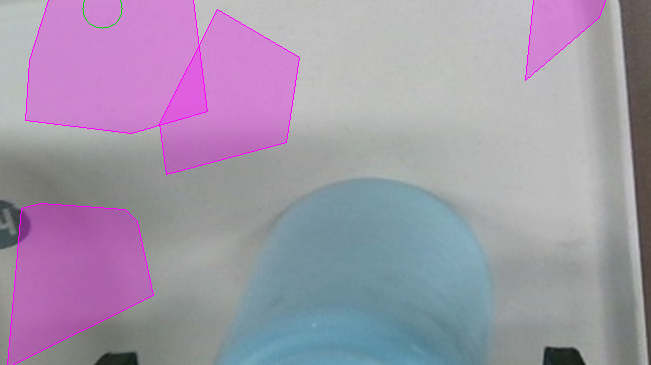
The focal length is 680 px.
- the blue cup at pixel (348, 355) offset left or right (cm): right: 0.3
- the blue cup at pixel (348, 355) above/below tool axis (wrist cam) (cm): up: 2.0
